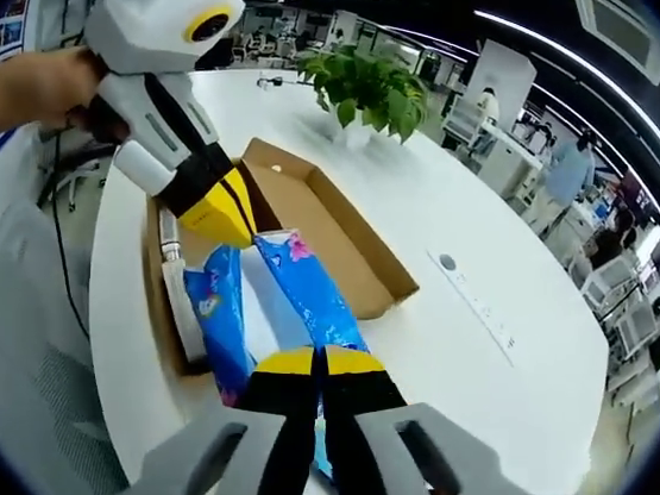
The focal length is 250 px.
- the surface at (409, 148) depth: 83.0 cm
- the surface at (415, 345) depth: 32.1 cm
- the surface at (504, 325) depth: 38.2 cm
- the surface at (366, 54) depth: 46.6 cm
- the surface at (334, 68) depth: 49.6 cm
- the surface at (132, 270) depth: 27.7 cm
